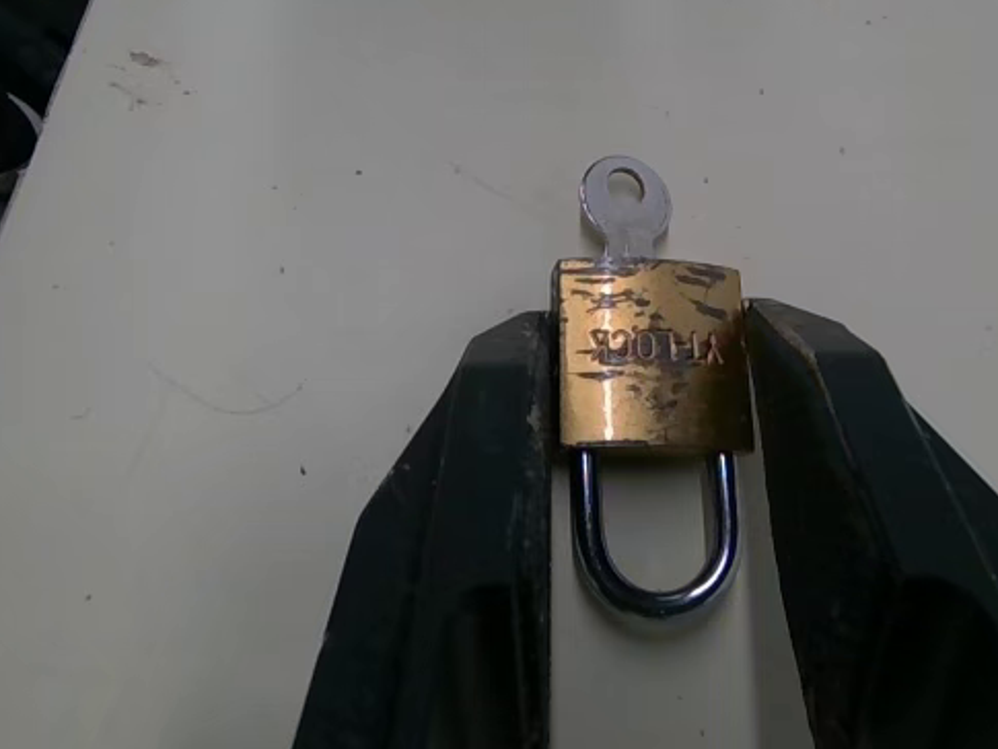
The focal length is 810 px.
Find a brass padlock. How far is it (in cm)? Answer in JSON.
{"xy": [651, 330], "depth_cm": 9.7}
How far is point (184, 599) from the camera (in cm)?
9.0
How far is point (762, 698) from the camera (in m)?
0.09
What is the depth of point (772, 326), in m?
0.09
